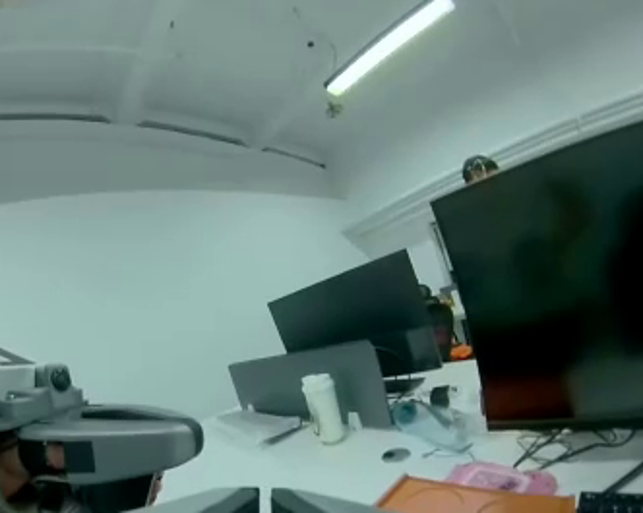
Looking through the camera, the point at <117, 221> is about 78.0 in away.
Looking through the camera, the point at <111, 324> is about 64.4 in away.
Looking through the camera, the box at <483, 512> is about 10.3 in away.
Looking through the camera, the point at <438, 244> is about 149.9 in away.
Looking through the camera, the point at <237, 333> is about 90.6 in away.
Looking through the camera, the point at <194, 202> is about 101.3 in away.
